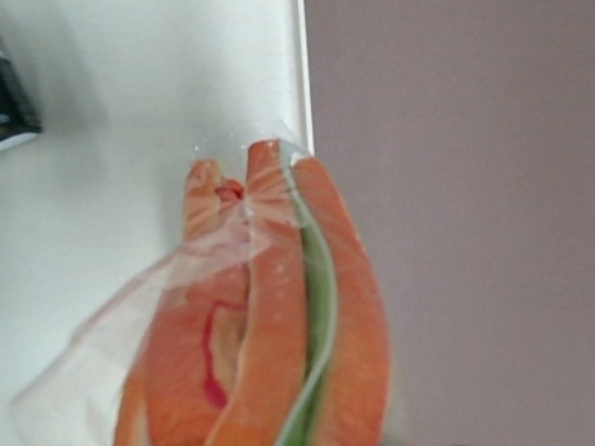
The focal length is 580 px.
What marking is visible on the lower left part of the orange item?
There is a curved red line on its surface.

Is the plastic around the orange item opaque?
No, the plastic is transparent.

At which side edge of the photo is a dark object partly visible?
The left edge.

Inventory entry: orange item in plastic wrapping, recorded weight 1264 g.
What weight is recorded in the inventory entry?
1264 g

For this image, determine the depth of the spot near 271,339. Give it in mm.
Around 102 mm.

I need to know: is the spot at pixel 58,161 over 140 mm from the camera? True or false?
True.

